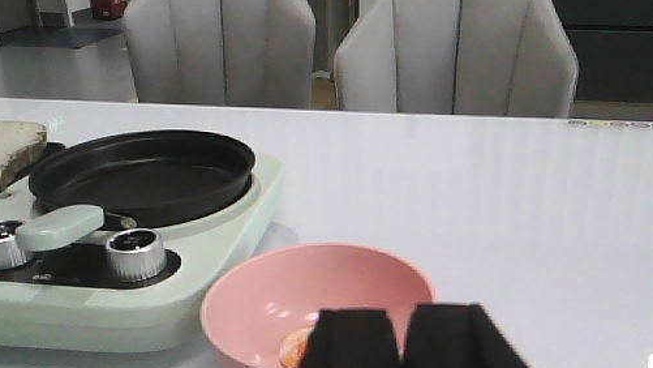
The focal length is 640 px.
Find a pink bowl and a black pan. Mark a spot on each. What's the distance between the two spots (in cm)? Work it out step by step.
Pink bowl: pixel (275, 292), depth ≈ 40.9 cm
Black pan: pixel (164, 178), depth ≈ 53.8 cm
Gap in the image plane ≈ 13.6 cm
Depth gap = 53.8 − 40.9 = 12.9 cm
Straight-line distance = √(gap in the image plane² + depth gap²) = √(13.6² + 12.9²) = 18.7 cm
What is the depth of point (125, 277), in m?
0.381
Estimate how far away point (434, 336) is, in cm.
10.2
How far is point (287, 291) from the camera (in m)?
0.413
